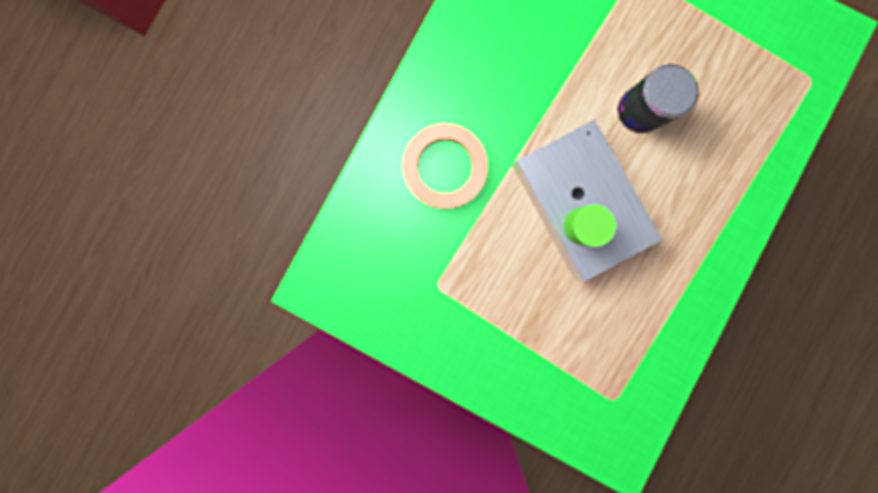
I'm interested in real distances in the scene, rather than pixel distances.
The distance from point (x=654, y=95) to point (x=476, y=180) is 25 cm.
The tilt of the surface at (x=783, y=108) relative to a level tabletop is 0°.
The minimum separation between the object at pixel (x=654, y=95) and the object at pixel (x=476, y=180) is 19 cm.
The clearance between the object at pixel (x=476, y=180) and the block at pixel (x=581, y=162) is 4 cm.
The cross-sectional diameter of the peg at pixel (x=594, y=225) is 5 cm.
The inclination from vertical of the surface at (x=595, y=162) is 90°.
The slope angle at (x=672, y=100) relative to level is 0°.
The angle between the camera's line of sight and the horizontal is 89°.
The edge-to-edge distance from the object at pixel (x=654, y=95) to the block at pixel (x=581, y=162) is 5 cm.
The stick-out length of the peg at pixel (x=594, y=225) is 6 cm.
